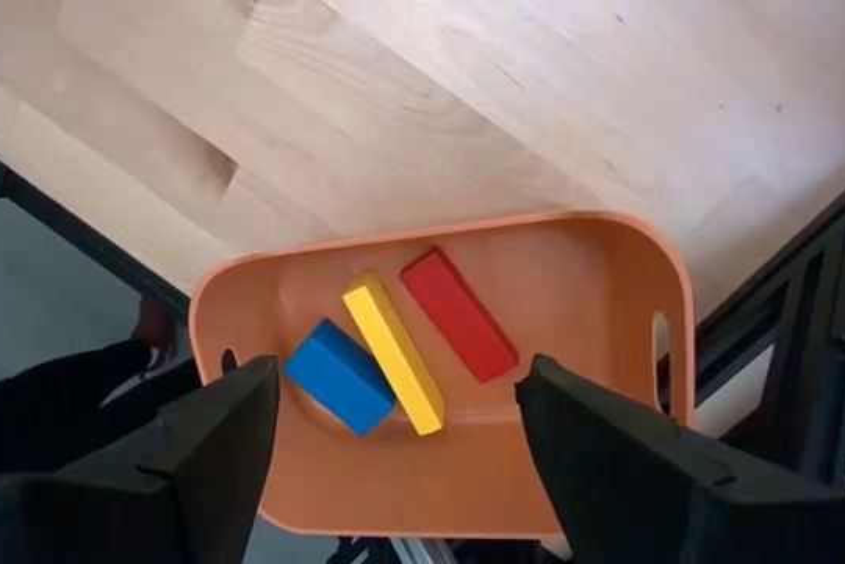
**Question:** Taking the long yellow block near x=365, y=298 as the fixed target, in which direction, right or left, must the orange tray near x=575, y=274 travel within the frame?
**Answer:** left

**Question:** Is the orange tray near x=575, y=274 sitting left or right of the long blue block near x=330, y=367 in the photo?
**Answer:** right

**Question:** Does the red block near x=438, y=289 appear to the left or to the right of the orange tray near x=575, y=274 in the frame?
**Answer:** left

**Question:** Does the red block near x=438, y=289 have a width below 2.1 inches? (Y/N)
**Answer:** Y

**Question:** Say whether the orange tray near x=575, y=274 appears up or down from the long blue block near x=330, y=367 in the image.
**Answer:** up

